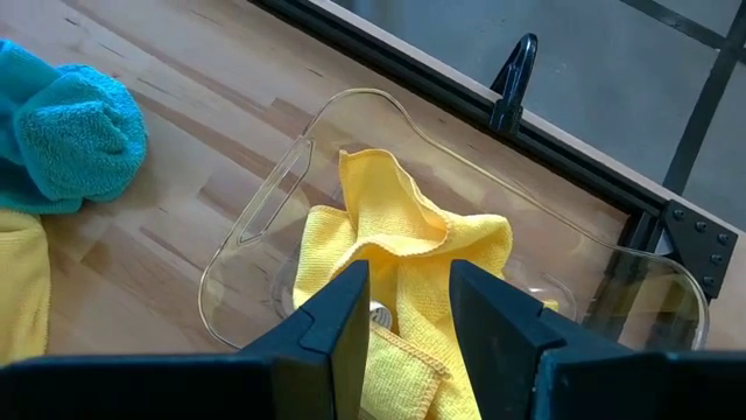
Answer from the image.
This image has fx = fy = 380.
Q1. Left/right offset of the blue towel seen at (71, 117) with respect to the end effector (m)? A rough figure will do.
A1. 0.21 metres to the left

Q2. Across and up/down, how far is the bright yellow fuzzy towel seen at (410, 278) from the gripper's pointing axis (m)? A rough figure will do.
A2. 0.01 metres to the right and 0.06 metres down

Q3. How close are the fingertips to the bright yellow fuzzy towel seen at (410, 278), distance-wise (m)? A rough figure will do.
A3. 0.11 metres

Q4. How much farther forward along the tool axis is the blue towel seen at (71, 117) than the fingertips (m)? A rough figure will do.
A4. 0.16 metres

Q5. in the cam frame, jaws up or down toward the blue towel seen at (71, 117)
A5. up

